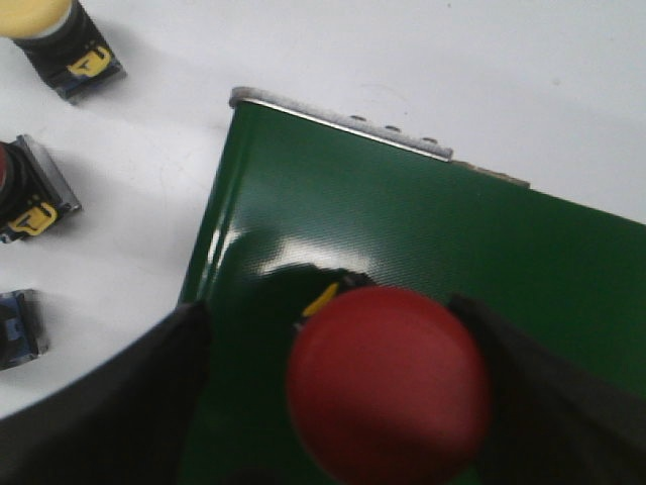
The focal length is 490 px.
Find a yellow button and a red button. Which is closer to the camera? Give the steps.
Yellow button: at (23, 17), depth ≈ 15.8 cm
Red button: at (389, 381), depth ≈ 9.6 cm
Comparison: 9.6 < 15.8
Closer to the camera: red button
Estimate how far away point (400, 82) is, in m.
0.255
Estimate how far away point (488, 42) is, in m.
0.265
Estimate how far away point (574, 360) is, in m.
0.184
